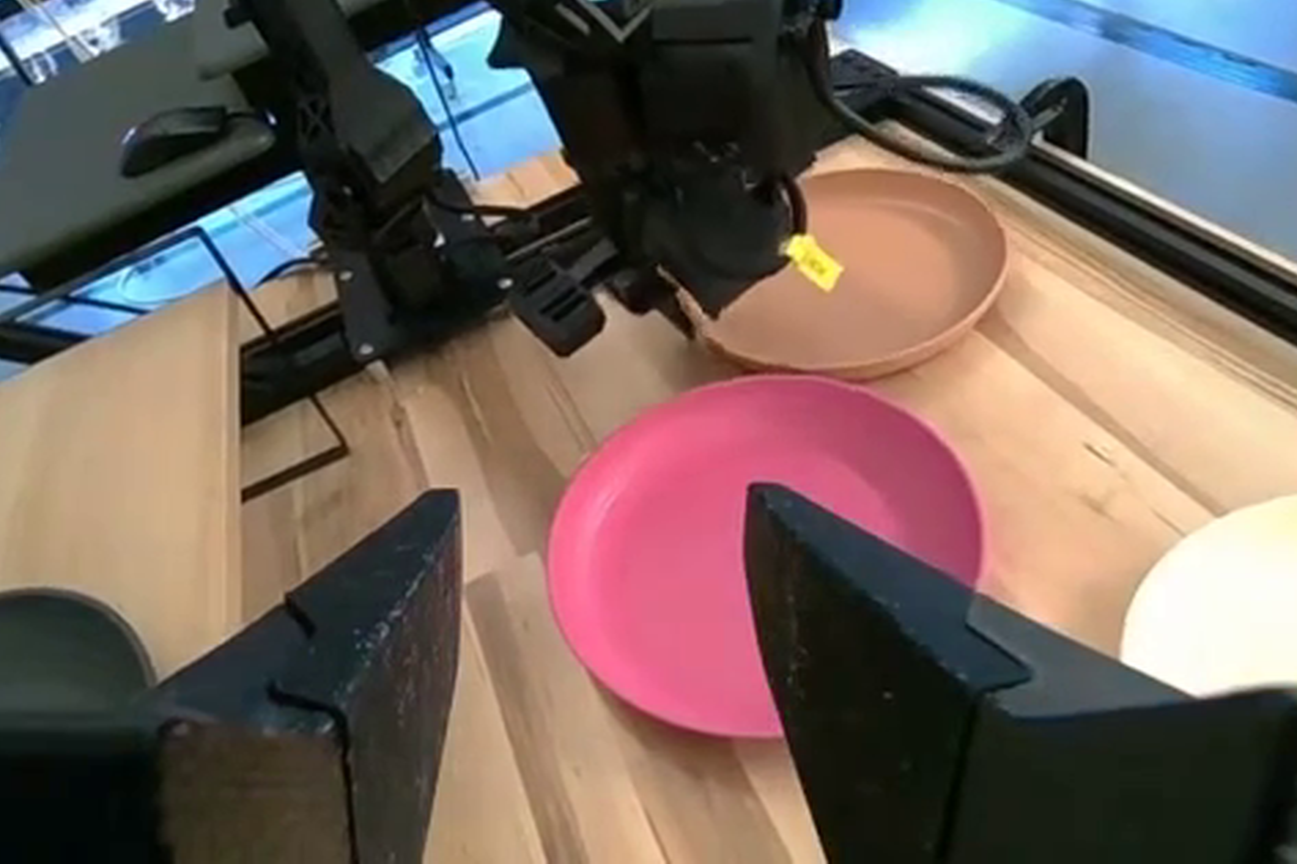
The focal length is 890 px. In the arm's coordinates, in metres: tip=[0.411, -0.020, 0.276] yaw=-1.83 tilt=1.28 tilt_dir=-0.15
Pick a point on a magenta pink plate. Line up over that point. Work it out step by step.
Magenta pink plate: pixel (648, 580)
Going straight down, the gripper lands: below the picture
Error right in the picture ≈ -0.043 m
Error up in the picture ≈ 0.204 m
Picture right, in the arm's axes = (cos(yaw), sin(yaw)) = (cos(-1.83), sin(-1.83)) = (-0.256, -0.967)
Picture up, in the arm's axes = (-sin(yaw), cos(yaw)) = (0.967, -0.256)
Move = error right · picture right + error up · picture up = -0.043 · (-0.256, -0.967) + 0.204 · (0.967, -0.256) = (0.208, -0.011) m
New position = tip + move = (0.411, -0.020) + (0.208, -0.011) = (0.619, -0.031) m
Length of the move = √(0.208² + (-0.011)²) = 0.208 m
Already lined up (within 0.02 m)? 0.208 ≥ 0.02, so no
